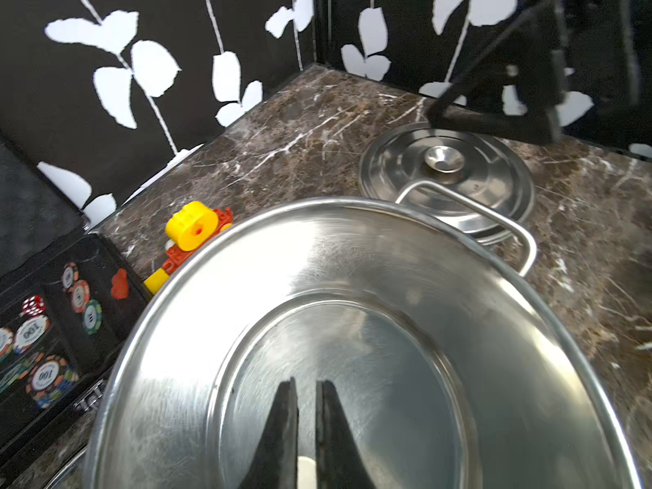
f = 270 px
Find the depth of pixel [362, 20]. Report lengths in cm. 63.9 cm
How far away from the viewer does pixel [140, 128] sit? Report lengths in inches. 17.8 in
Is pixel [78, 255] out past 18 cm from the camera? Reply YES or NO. YES
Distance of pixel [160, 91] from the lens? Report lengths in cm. 45.3 cm
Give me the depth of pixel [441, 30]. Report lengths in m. 0.568 m
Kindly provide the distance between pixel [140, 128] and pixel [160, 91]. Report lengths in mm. 69 mm
